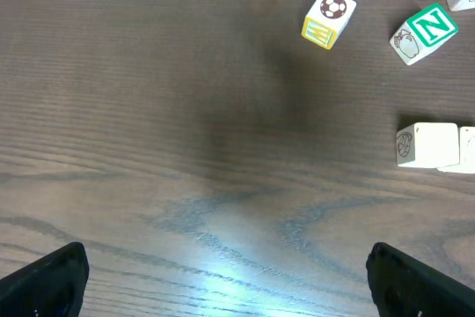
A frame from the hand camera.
Operator: Give the lateral move that would center the gripper on the plain cube at <427, 140>. Give it in mm.
Robot: 149 mm to the right
Operator: Project the fingertip-to-plain cube at <427, 140> vector onto the approach axis: how long is it (mm)?
Robot: 122 mm
